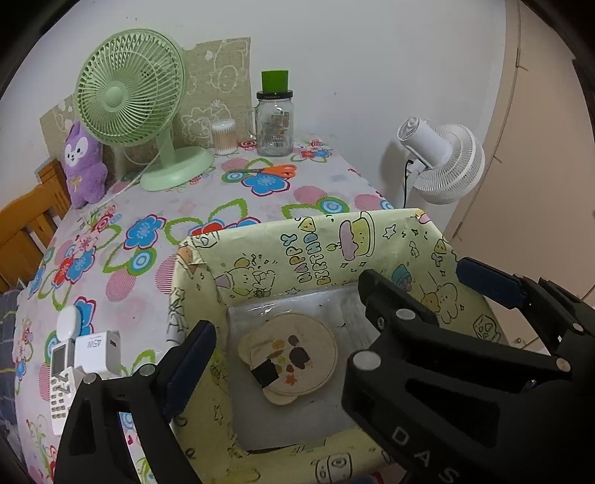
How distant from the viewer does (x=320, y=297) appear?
0.216 metres

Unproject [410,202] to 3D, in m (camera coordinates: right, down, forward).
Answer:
(0.523, -0.274, 0.971)

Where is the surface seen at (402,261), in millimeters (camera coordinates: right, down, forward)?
(95, 1, 198)

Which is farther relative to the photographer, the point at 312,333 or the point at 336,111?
the point at 336,111

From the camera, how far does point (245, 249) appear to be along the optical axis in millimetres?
155

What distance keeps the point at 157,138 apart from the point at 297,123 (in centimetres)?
35.9

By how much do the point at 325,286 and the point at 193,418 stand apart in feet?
0.512

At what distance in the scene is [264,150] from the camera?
0.427 m

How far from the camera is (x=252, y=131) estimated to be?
507 millimetres

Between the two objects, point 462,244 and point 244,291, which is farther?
point 462,244

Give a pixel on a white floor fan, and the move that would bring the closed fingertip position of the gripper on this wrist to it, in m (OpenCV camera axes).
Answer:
(443,164), offset (0.418, -0.315, 0.399)

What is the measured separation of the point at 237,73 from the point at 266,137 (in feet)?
0.673

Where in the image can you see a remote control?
(61,376)

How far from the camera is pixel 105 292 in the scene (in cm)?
21.7

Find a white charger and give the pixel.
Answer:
(99, 352)

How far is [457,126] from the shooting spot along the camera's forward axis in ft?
1.613

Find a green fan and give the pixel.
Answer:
(130, 101)

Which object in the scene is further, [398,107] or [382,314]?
[398,107]

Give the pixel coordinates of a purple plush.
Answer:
(84, 168)

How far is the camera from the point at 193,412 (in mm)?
84

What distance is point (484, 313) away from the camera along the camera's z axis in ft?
0.369

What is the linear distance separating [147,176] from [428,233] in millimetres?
488

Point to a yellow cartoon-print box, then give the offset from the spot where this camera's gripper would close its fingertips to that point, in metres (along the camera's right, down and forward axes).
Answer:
[316,246], offset (0.013, -0.045, 0.042)
